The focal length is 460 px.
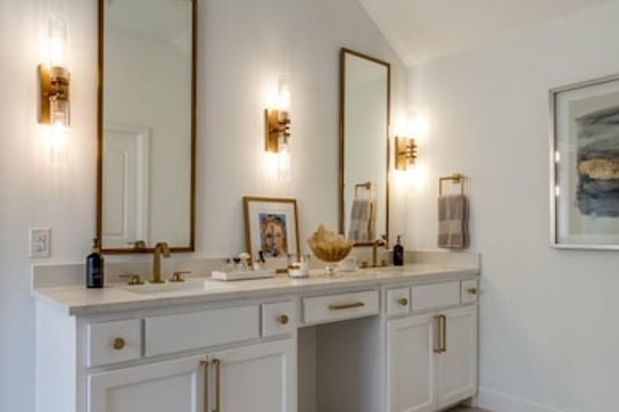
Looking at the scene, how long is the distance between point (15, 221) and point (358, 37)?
2.51m

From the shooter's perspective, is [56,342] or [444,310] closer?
[56,342]

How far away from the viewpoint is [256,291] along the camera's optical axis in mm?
1896

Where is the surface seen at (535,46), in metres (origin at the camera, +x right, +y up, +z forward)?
(1.33, 0.95, 3.05)

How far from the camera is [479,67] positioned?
3.28 meters

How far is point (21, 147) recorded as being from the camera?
5.82 ft

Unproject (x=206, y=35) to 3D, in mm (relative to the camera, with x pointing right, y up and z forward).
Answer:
(-569, 913, 2448)

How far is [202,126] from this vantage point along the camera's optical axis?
241 centimetres

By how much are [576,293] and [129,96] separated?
8.71ft

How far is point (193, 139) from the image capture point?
233 cm

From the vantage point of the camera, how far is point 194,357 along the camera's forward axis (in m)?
1.70

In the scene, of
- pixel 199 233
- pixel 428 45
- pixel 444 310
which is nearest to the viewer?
pixel 199 233

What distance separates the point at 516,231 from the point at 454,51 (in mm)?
1299

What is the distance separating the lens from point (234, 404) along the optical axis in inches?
71.8

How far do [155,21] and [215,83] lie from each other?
0.44 metres

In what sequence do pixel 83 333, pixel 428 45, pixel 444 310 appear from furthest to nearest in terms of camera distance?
pixel 428 45, pixel 444 310, pixel 83 333

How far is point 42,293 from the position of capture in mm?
1657

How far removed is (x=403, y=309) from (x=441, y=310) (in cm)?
38

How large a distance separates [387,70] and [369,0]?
0.49 m

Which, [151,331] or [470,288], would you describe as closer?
[151,331]

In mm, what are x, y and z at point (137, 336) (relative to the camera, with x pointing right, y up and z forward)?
(-610, -461, 1530)

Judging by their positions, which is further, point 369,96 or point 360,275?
point 369,96

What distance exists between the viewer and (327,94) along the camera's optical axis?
3072 millimetres
